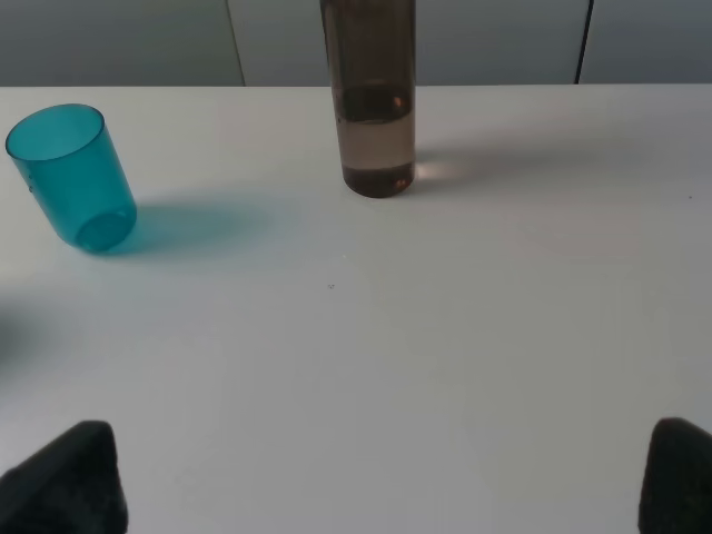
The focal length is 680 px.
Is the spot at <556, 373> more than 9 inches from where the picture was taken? yes
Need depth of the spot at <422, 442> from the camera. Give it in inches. Depth: 16.1 inches.
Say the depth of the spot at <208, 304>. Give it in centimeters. I'd say 49.2 centimeters.
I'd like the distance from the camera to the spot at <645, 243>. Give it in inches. Estimated at 20.3 inches.
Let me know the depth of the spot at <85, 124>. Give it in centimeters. 51.2 centimeters from the camera.
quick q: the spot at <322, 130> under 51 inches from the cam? yes
